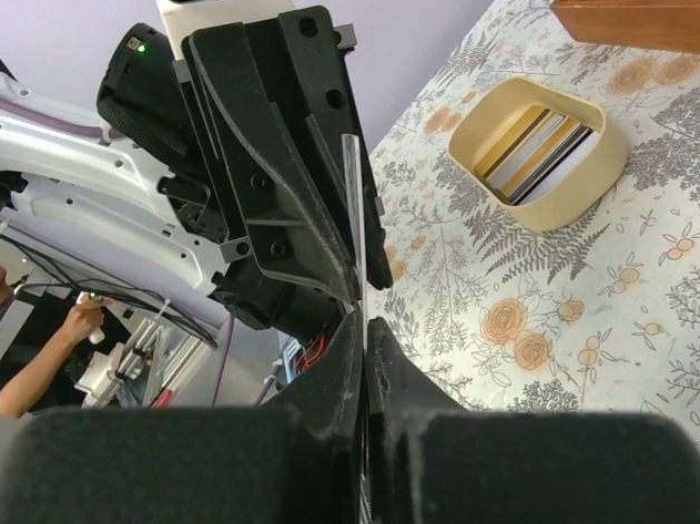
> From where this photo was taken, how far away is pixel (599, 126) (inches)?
14.3 in
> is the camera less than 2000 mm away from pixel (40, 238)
Yep
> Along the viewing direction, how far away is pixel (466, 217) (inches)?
18.9 in
